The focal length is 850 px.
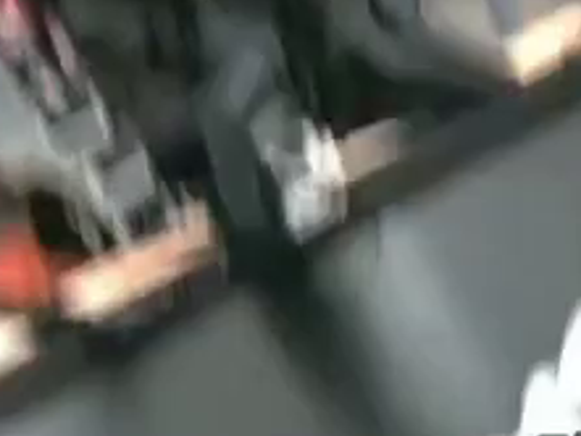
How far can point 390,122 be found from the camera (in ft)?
1.278

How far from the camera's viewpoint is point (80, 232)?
2.986 meters

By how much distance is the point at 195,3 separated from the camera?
0.396 metres

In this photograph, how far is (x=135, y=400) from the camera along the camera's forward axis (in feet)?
2.080

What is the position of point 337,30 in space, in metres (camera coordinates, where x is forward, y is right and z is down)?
(0.373, 0.022, -0.078)

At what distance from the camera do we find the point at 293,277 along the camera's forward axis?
0.678 metres

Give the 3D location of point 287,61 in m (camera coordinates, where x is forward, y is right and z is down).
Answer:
(0.376, 0.001, -0.065)

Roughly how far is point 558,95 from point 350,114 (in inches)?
15.71

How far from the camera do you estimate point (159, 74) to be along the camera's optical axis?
40.9 centimetres

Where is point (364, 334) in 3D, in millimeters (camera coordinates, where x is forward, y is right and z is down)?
(559, 49, 77)

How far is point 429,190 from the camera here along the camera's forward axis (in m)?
0.690

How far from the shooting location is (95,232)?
2.987 m

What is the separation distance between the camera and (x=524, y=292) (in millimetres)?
509

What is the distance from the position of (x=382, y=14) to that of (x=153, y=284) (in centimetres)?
41.9

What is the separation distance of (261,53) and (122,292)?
421 millimetres
